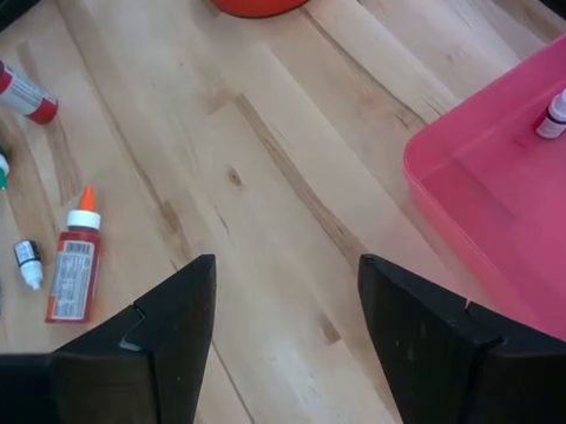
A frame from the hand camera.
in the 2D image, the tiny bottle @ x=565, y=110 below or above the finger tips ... Above
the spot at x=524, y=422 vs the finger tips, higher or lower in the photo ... Lower
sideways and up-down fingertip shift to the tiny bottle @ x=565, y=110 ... Right by 7.0 inches; up by 1.2 inches
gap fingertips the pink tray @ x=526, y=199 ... 9.1 inches
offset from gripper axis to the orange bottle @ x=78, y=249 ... Left by 6.4 inches; down by 3.4 inches
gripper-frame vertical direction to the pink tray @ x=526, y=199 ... Down
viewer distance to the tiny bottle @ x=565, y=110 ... 9.2 inches
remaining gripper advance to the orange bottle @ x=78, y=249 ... 7.6 inches
